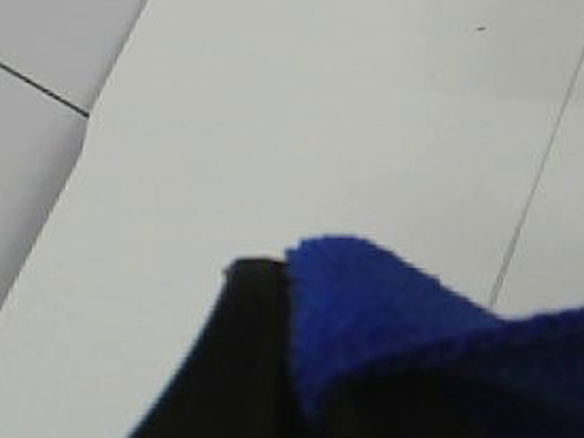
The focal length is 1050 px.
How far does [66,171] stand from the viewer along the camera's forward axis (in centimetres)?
116.9

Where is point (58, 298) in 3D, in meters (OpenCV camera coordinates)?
(-0.227, 0.076, 1.044)

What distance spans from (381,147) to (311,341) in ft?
2.378

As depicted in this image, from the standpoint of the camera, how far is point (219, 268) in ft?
2.928

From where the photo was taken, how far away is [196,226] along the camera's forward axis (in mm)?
941

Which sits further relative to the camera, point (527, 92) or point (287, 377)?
point (527, 92)

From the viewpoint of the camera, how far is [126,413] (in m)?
0.899

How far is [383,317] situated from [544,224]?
607mm

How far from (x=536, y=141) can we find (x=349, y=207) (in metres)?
0.164

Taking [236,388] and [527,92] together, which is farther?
[527,92]

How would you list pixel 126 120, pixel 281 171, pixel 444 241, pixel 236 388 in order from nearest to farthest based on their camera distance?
pixel 236 388
pixel 444 241
pixel 281 171
pixel 126 120

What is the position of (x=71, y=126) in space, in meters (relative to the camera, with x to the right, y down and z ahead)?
(-0.245, -0.102, 1.157)

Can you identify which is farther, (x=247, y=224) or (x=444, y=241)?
(x=247, y=224)

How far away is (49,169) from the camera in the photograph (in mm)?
1145

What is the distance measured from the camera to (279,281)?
4.37 inches

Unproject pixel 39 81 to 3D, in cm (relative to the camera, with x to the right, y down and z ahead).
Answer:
(-27.4, -14.8, 112.8)

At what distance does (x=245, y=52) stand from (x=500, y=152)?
0.348 meters

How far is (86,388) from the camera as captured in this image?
3.115ft

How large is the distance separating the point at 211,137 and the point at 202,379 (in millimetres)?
898

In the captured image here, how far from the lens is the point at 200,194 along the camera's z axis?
0.955 meters

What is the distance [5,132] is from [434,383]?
1068 millimetres

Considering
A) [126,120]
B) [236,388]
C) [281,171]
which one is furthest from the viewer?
[126,120]

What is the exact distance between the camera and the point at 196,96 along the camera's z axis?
3.371ft
